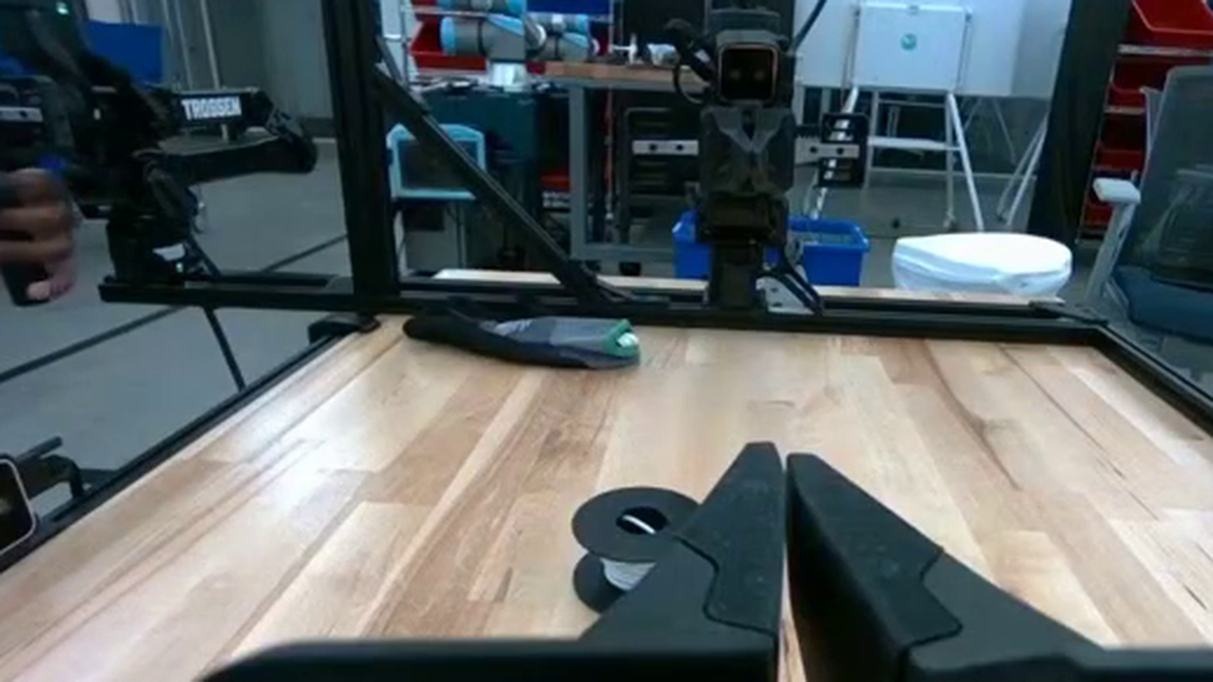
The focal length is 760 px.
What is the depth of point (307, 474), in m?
0.465
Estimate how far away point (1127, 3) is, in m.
4.067
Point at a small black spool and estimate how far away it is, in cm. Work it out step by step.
Location: (628, 509)
Endpoints: (573, 579), (663, 490)
Apparent size = √((663 - 573)² + (579 - 490)²) = 127 px
True size ≈ 6.3 cm
Depth = focal length × true size / apparent size = 760 × 6.3 / 127 = 37.7 cm
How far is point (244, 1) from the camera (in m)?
4.777
